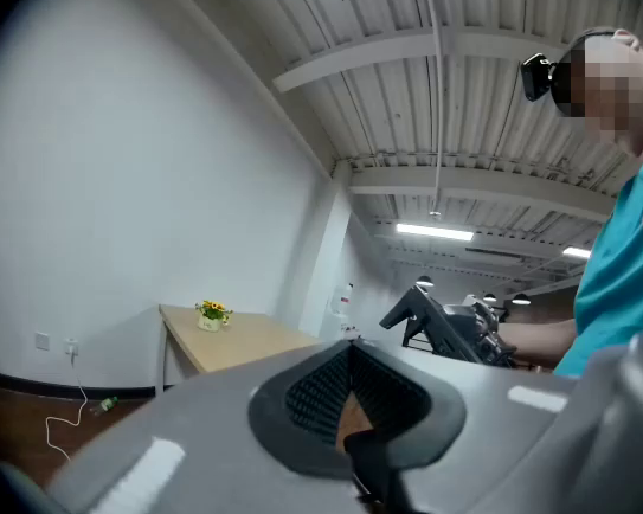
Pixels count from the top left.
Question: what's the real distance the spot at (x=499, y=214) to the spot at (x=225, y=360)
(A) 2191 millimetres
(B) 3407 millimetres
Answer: B

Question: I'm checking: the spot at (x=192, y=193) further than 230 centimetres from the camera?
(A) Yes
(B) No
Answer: B

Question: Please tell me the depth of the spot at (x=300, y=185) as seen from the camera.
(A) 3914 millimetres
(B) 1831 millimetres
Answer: B

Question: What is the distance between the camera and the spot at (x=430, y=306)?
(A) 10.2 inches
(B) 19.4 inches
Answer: A

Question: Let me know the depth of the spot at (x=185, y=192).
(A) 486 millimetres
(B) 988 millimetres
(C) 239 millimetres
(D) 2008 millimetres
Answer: B

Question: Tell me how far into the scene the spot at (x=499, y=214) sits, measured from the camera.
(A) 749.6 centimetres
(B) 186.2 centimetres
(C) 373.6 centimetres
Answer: B

